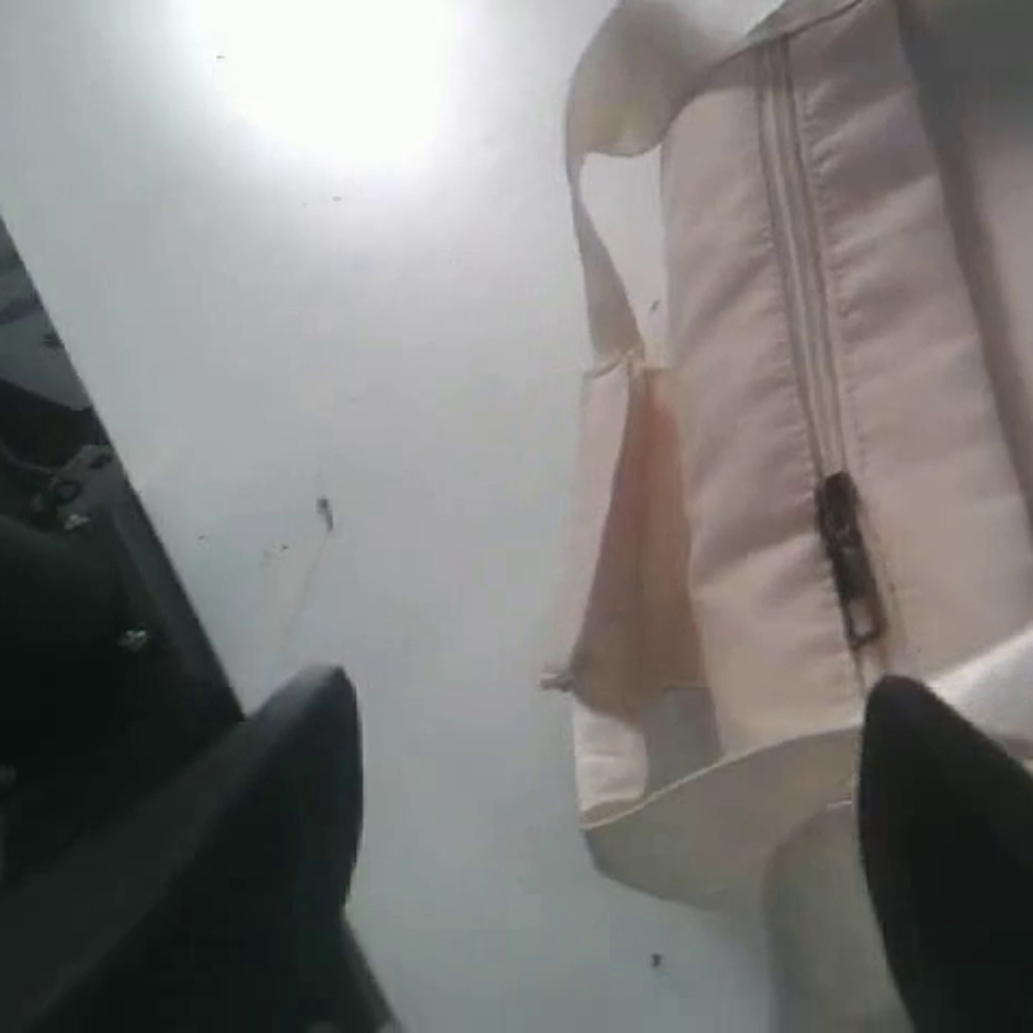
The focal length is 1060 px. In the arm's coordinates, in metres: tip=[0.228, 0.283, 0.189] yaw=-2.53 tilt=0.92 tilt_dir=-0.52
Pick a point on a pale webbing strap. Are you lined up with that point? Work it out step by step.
Pale webbing strap: pixel (660, 44)
Going straight down, the gripper lands at: (840, 843)
Offset right in the image ≈ -0.032 m
Offset up in the image ≈ 0.213 m
Image right, in the arm's axes = (cos(yaw), sin(yaw)) = (cos(-2.53), sin(-2.53)) = (-0.819, -0.574)
Image up, in the arm's axes = (-sin(yaw), cos(yaw)) = (0.574, -0.819)
Move = offset right × image right + offset up × image up = -0.032 × (-0.819, -0.574) + 0.213 × (0.574, -0.819) = (0.148, -0.156) m
Target = tip + move = (0.228, 0.283) + (0.148, -0.156) = (0.376, 0.127) m
Length of the move = √(0.148² + (-0.156)²) = 0.215 m
Lined up (within 0.02 m)? 0.215 ≥ 0.02, so no
